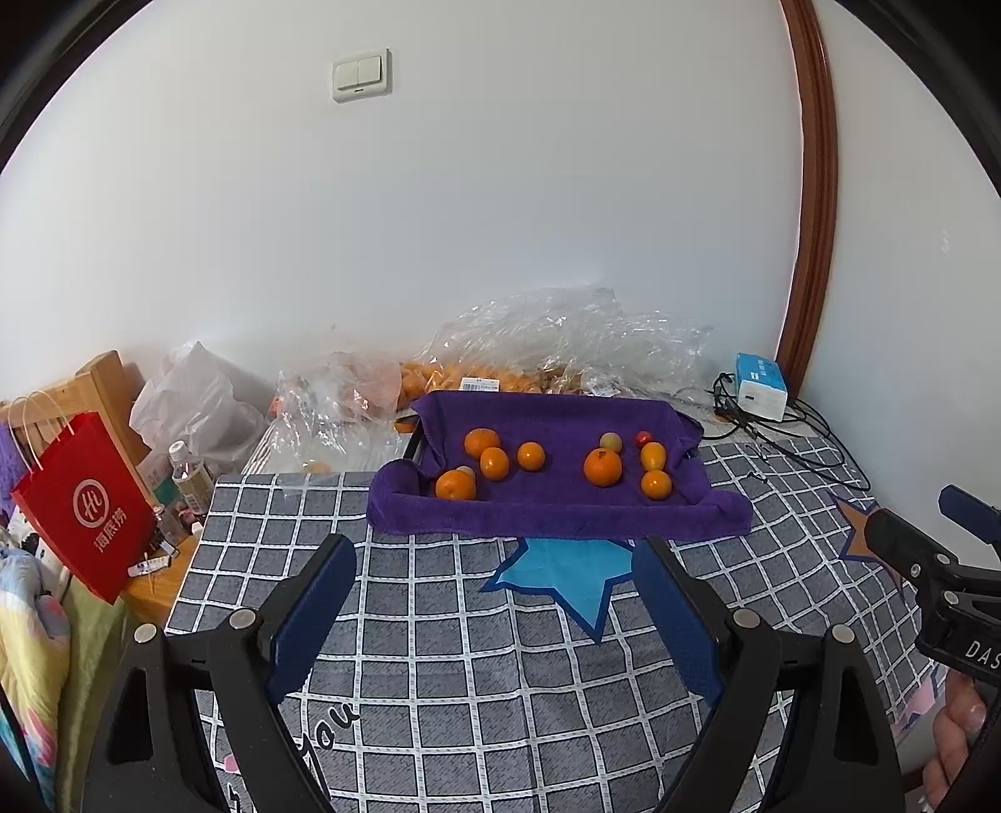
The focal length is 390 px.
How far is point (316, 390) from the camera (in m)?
0.469
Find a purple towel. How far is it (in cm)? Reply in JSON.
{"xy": [550, 509], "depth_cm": 34.1}
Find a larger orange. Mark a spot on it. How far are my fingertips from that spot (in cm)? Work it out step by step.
Where the fingertips would meet: at (494, 534), depth ≈ 13.1 cm
Larger orange: at (602, 467), depth ≈ 39.3 cm
Forward = object depth − fingertip depth = 39.3 − 13.1 = 26.2 cm
Right of the fingertips ≈ 11.3 cm
Down from the fingertips ≈ 0.0 cm
Distance = √(forward² + right² + down²) = √(26.2² + 11.3² + 0.0²) = 28.5 cm
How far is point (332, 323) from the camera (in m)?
0.585
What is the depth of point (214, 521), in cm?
34.5
